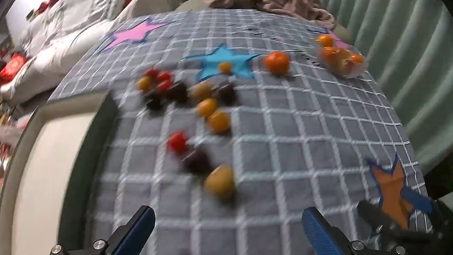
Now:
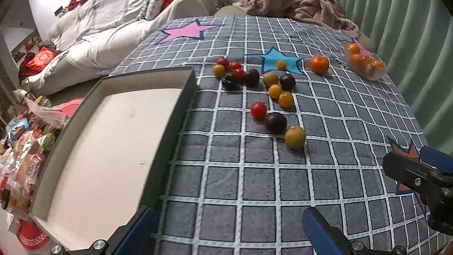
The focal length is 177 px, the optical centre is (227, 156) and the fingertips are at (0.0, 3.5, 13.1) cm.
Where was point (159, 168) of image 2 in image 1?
[72, 222]
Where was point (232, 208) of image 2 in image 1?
out of view
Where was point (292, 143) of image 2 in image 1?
[216, 192]
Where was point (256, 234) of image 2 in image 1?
out of view
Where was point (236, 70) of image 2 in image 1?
[162, 83]
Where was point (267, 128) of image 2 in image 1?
[187, 168]
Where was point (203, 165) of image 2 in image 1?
[112, 221]
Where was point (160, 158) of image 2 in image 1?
[71, 212]
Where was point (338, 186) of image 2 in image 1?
[284, 244]
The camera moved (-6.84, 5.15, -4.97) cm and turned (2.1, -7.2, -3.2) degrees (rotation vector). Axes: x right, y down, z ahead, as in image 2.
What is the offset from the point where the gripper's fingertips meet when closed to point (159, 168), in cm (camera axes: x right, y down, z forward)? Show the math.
In image 1: (72, 222)
Lens distortion: too large to triangulate
Depth ≈ 17.6 cm
Right of the camera ≈ -7.1 cm
Down from the camera ≈ 1.3 cm
From the fingertips = (right, down, depth) - fingertips = (-7.1, 1.3, 17.6) - (0.0, 3.5, 13.1) = (-7.1, -2.2, 4.5) cm
Would the fingertips close on that exact spot? no
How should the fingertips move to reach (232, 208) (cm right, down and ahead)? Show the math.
In image 1: out of view, so can't triangulate
Depth ≈ 17.1 cm
Right of the camera = (x - centre x) * depth / focal length = (232 - 227) * 17.1 / 177 = 0.5 cm
Down from the camera = (y - centre y) * depth / focal length = (208 - 156) * 17.1 / 177 = 5.0 cm
From the fingertips = (right, down, depth) - fingertips = (0.5, 5.0, 17.1) - (0.0, 3.5, 13.1) = (0.5, 1.5, 4.0) cm
Would the fingertips close on that exact spot? no
